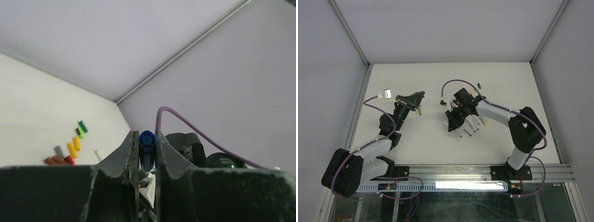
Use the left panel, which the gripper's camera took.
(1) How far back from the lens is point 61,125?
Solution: 494 mm
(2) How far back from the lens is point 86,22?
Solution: 542 mm
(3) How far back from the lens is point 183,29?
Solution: 809 mm
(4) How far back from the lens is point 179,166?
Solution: 77 mm
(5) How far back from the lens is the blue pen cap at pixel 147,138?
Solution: 115 mm
